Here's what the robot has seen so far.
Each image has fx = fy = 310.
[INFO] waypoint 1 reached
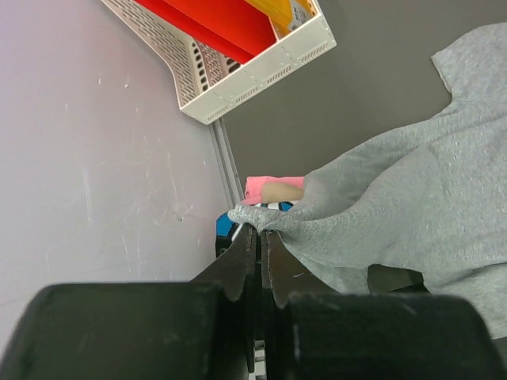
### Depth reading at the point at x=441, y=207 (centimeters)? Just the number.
44.6

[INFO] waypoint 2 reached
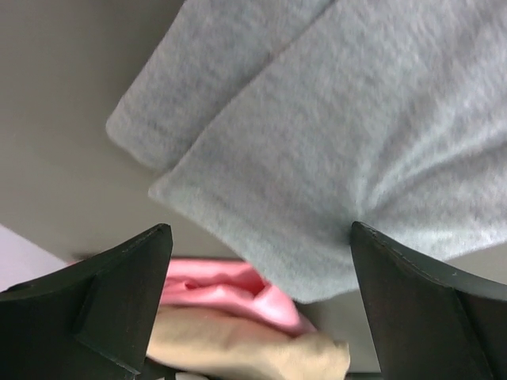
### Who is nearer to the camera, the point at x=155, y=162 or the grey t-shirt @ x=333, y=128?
grey t-shirt @ x=333, y=128

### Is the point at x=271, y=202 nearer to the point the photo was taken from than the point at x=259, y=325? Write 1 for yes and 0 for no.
1

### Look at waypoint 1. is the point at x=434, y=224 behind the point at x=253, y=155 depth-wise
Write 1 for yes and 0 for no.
0

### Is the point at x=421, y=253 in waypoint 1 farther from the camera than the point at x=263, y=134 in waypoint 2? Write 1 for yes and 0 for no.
1

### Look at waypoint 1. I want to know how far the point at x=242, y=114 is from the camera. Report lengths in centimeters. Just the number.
67.0

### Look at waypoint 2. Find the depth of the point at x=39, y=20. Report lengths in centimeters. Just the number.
12.1

